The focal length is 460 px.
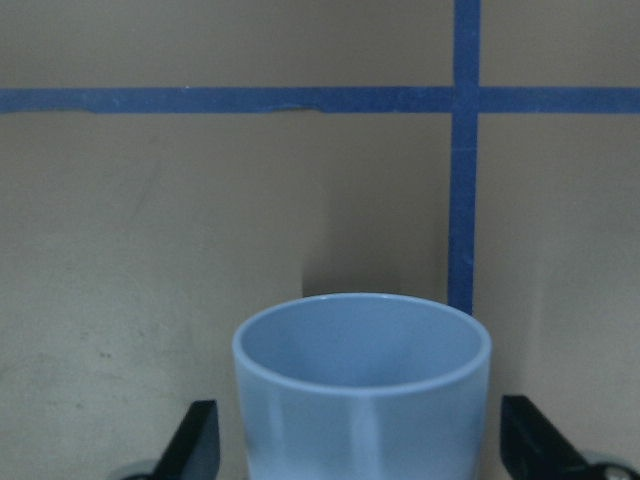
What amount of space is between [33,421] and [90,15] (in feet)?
0.55

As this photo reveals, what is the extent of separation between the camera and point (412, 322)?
178 mm

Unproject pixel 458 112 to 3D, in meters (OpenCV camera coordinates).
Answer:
(0.053, -0.050, 0.179)

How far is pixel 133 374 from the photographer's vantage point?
19.3cm

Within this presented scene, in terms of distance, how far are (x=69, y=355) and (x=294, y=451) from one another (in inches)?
4.70

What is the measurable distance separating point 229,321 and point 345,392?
0.08 m

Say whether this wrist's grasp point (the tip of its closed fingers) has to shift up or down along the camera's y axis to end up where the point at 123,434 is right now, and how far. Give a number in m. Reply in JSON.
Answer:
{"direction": "down", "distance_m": 0.024}

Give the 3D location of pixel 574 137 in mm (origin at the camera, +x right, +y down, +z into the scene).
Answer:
(97, -40, 178)

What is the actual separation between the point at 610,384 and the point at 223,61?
0.20 meters

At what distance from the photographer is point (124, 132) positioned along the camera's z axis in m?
0.18

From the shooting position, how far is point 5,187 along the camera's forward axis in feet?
0.62

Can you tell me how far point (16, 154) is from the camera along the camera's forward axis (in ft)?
0.61

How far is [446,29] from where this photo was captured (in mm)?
176

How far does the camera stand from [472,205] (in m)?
0.18

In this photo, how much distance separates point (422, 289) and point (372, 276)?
21mm

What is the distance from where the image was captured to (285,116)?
181 millimetres

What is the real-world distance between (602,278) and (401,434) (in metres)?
0.11

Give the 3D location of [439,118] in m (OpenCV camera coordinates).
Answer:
(0.046, -0.048, 0.179)

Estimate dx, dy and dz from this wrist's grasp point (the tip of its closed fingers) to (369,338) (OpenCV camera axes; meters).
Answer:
(0.006, -0.020, 0.020)

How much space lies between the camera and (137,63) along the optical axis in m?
0.18

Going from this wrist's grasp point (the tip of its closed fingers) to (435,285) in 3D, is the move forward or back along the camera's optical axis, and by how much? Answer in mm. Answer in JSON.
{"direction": "forward", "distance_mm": 25}

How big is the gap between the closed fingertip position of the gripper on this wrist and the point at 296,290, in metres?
0.05
